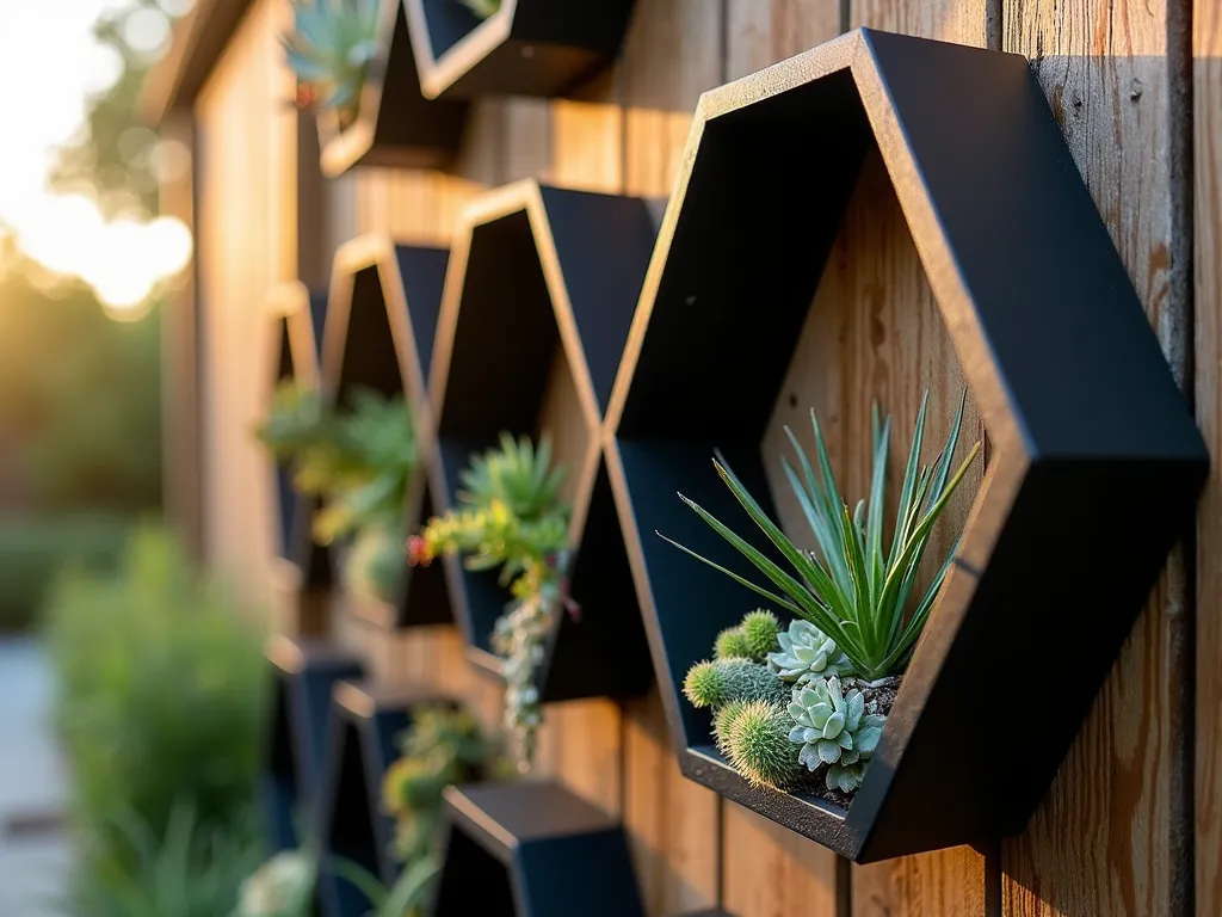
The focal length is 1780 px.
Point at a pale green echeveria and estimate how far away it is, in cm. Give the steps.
Position in the image: (834, 731)
Opposite edges: (814, 682), (857, 786)
Size in the image = sqrt((857 - 814)**2 + (786 - 682)**2) = 113 px
Physical size ~ 5.0 cm
Depth = focal length * physical size / size in the image = 1780 * 5.0 / 113 = 78.8 cm
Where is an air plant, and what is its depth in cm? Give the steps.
Position in the image: (855, 548)
Opposite edges: (810, 621), (964, 392)
Size in the image = sqrt((964 - 810)**2 + (621 - 392)**2) = 276 px
Physical size ~ 12.8 cm
Depth = focal length * physical size / size in the image = 1780 * 12.8 / 276 = 82.6 cm
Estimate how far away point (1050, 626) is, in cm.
75.0
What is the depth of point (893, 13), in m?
0.902
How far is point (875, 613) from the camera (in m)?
0.818
